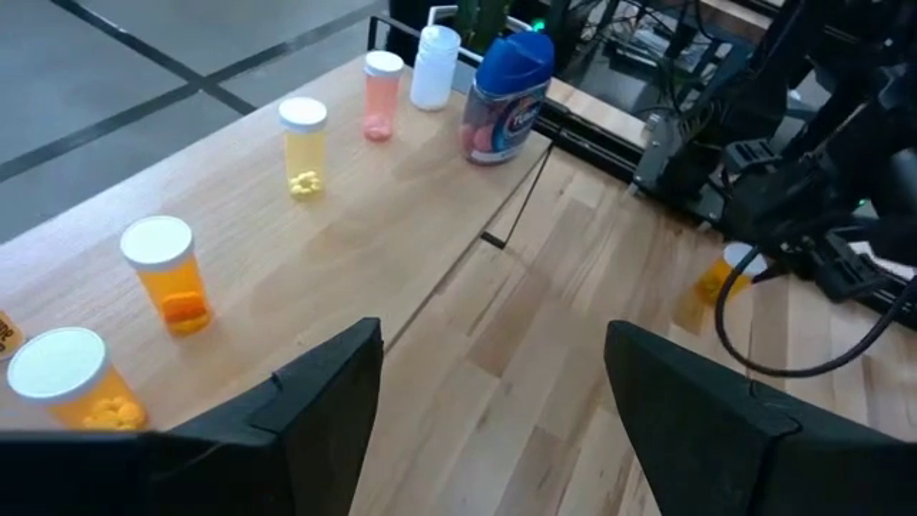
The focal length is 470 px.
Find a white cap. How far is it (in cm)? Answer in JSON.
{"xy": [55, 371], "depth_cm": 15.4}
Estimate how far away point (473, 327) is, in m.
0.452
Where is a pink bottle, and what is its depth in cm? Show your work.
Pixel: (383, 69)
Edges: (372, 139), (386, 51)
Apparent size = √((386 - 372)² + (139 - 51)²) = 89 px
Physical size ≈ 6.4 cm
Depth = focal length × physical size / apparent size = 470 × 6.4 / 89 = 33.8 cm
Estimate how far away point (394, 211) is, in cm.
32.1
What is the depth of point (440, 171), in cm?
35.7
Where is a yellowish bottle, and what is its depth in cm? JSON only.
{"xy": [304, 112], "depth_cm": 27.0}
